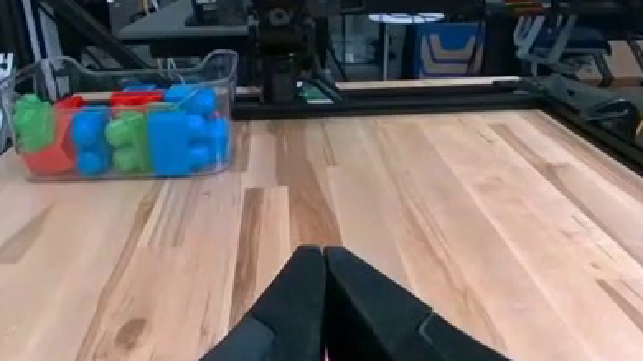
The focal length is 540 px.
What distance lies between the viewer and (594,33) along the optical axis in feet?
11.514

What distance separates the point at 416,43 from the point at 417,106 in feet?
7.995

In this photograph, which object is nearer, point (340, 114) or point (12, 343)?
point (12, 343)

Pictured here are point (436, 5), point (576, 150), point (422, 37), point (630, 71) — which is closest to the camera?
point (576, 150)

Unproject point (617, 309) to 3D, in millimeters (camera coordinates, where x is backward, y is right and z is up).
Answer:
(-385, 203, -89)

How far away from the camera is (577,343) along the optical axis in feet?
1.160

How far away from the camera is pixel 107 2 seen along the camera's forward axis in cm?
320.0

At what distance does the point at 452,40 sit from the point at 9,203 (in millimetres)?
2918

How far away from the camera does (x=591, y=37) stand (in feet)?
11.522

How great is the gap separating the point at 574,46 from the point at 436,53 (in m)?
1.059

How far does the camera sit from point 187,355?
1.106ft

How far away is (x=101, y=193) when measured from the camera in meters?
0.552

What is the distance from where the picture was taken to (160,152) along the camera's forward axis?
572 mm

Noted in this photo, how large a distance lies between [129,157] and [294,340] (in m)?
0.553

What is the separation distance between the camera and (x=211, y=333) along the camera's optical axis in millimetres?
357

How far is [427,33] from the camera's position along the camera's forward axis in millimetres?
3082

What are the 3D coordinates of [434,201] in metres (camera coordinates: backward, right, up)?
(-0.532, 0.109, -0.021)

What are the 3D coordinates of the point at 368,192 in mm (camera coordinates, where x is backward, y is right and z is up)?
(-552, 47, -12)

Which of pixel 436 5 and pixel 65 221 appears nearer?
pixel 65 221

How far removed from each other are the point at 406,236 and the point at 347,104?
343mm

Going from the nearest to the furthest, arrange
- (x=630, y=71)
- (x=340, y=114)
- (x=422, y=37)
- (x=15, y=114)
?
(x=15, y=114) → (x=340, y=114) → (x=422, y=37) → (x=630, y=71)

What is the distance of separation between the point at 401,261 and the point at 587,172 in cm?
28.2
